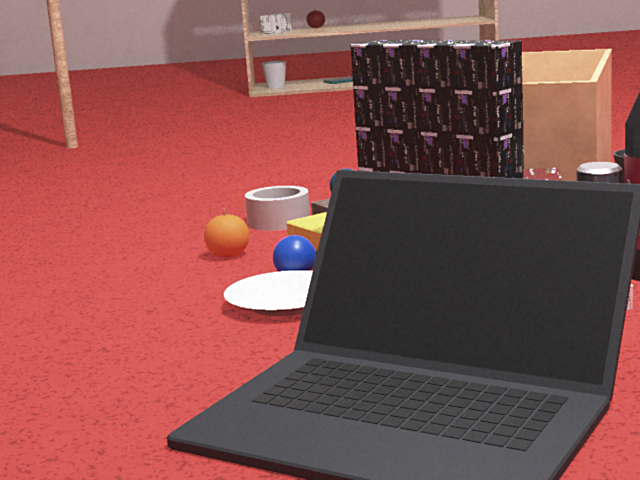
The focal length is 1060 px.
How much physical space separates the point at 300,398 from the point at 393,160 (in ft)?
1.427

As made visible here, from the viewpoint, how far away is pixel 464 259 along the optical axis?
1.041 m

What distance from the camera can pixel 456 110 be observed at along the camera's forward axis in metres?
1.233

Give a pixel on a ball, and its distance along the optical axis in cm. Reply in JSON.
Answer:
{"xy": [294, 254], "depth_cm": 134.3}

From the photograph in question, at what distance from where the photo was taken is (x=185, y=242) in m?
1.593

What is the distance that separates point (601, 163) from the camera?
1.295m

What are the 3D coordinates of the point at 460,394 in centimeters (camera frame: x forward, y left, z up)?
(95.7, -12.7, -14.0)

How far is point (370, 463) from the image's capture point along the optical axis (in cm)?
84.3

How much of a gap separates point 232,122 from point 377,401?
1.846 metres

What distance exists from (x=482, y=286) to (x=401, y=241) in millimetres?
103

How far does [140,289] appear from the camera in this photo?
4.522 ft

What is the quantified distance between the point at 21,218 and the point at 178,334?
0.731 meters

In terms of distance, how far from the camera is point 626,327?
1126 millimetres

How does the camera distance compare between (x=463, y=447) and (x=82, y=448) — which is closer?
(x=463, y=447)

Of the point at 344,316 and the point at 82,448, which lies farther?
the point at 344,316

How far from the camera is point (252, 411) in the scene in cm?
95.5

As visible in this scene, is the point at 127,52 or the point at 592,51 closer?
the point at 592,51

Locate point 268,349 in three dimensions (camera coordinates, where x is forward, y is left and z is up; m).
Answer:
(1.136, 0.055, -0.117)
